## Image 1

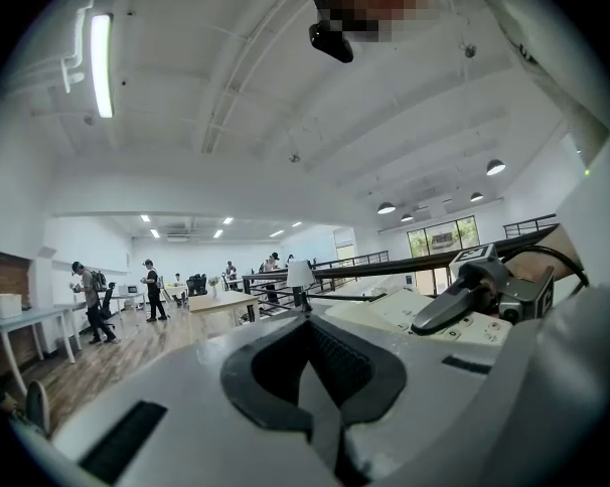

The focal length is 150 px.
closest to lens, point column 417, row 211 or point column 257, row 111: Point column 257, row 111.
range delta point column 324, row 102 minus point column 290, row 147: -1.0 m.
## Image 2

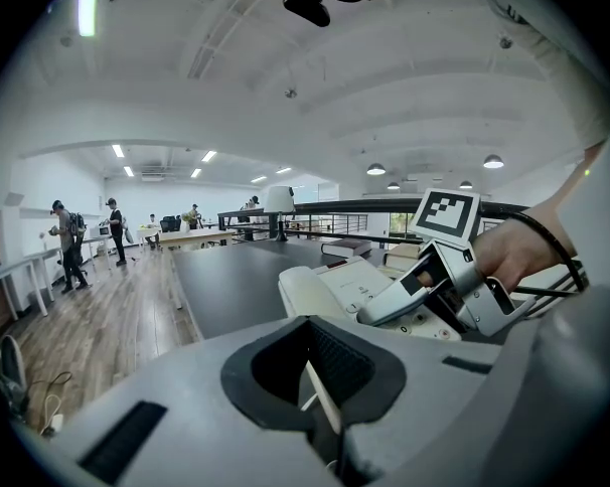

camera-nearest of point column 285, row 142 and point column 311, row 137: Point column 285, row 142.
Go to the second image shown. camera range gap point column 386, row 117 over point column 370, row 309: 2.9 m.
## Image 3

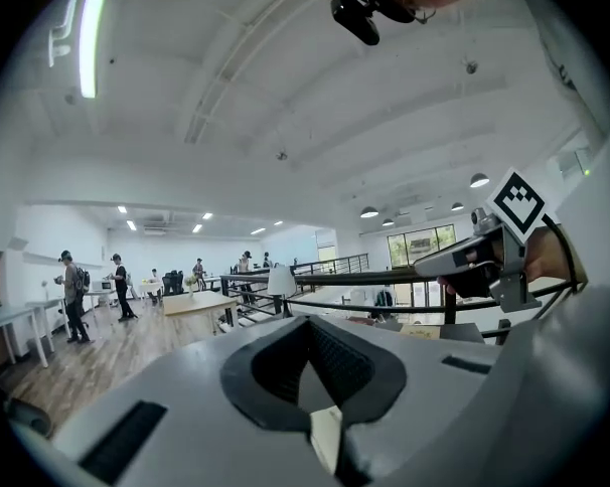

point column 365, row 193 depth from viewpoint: 5.3 m.
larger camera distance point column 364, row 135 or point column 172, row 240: Point column 172, row 240.
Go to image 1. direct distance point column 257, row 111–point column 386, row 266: 2.9 m.
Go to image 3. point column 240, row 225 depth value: 6.0 m.
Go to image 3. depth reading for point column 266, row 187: 3.4 m.
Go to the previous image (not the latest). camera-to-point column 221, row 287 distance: 0.4 m.
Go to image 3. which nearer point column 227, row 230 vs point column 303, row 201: Point column 303, row 201.
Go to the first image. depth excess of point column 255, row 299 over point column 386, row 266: 0.9 m.
